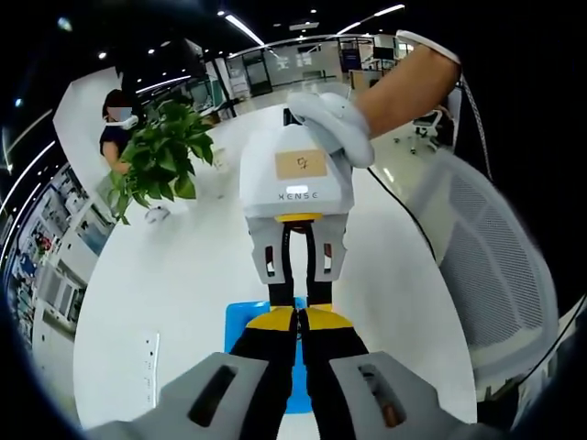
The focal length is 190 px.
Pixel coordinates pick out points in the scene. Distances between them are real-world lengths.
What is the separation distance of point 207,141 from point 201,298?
1.289ft

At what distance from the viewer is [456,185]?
27.6 cm

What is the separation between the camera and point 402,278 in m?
0.292

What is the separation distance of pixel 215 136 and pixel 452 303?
140.8 centimetres

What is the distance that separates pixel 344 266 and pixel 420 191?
0.235m

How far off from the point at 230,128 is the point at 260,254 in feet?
4.195

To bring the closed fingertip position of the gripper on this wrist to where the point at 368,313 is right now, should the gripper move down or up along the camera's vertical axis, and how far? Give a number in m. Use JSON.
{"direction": "down", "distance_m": 0.087}

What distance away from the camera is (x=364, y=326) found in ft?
0.834

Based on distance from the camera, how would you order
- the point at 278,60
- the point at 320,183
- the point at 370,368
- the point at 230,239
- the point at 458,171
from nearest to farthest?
the point at 370,368, the point at 320,183, the point at 458,171, the point at 230,239, the point at 278,60

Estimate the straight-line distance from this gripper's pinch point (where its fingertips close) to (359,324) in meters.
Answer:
0.198

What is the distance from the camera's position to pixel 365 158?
0.328 ft

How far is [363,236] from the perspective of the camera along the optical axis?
0.372m

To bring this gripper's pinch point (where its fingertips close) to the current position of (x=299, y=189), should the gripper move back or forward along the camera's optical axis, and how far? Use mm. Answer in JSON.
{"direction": "back", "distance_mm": 23}

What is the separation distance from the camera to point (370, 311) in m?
0.269

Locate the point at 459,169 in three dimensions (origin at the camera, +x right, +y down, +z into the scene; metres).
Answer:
(0.303, -0.099, 0.259)

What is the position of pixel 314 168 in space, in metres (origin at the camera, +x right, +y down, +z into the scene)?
(0.008, -0.026, 0.093)

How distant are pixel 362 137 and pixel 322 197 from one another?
0.042 m

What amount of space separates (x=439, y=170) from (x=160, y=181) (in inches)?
25.15

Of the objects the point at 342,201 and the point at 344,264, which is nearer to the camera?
the point at 342,201

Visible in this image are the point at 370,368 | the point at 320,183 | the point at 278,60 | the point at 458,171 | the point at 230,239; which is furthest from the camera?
the point at 278,60

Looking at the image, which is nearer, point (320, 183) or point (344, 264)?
point (320, 183)

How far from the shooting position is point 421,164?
163.7 centimetres

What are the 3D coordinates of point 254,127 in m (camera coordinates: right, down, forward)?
(-0.255, -0.556, 1.032)

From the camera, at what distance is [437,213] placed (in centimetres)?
33.2

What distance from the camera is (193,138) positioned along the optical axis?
0.417 m

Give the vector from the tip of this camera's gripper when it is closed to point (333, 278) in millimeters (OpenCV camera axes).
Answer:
(28, -9, 48)

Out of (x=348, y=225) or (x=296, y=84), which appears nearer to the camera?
(x=348, y=225)
